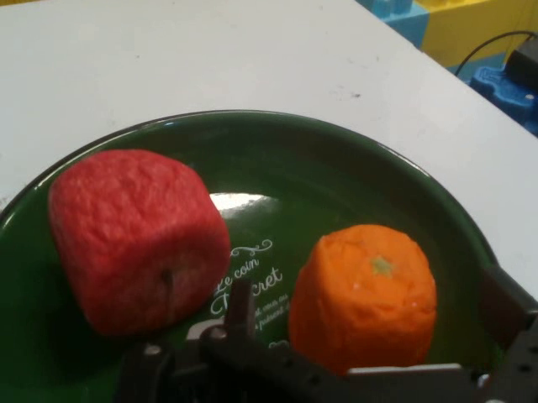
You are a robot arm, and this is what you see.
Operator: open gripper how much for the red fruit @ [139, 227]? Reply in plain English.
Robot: The red fruit @ [139, 227] is roughly 61 mm across.
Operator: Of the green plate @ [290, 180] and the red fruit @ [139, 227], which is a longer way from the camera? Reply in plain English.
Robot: For the green plate @ [290, 180] versus the red fruit @ [139, 227], the deeper object is the green plate.
